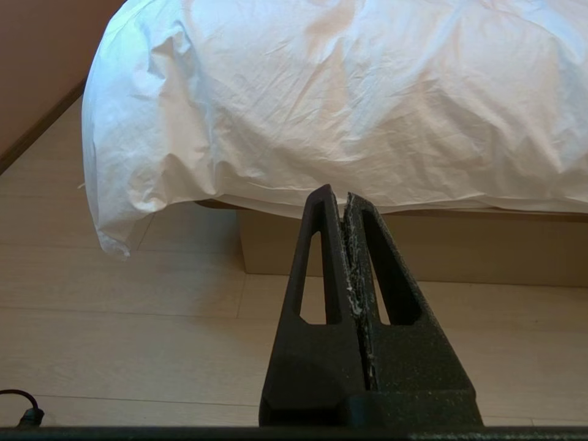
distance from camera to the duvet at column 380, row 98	56.5 cm
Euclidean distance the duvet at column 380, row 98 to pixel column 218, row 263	63.7 cm
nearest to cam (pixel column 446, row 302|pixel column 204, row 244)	pixel column 446, row 302
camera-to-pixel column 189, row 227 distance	113.0 cm
